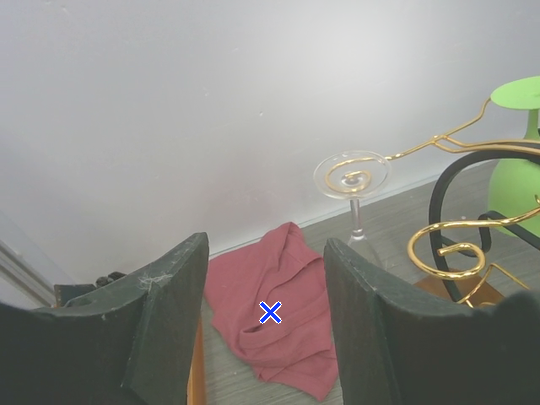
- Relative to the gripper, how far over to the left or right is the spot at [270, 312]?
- right 0.002 metres
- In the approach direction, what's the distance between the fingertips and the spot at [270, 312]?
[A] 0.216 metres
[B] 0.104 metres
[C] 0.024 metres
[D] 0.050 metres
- B
